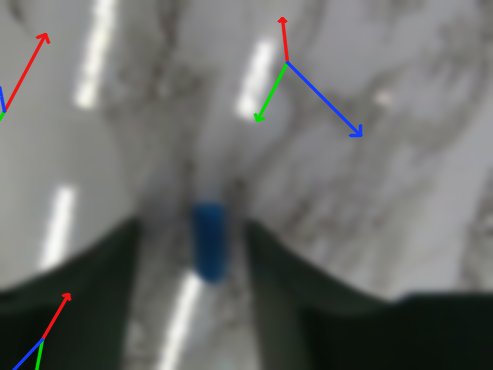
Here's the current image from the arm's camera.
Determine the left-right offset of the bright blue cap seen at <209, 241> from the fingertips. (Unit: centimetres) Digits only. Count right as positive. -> 0.7
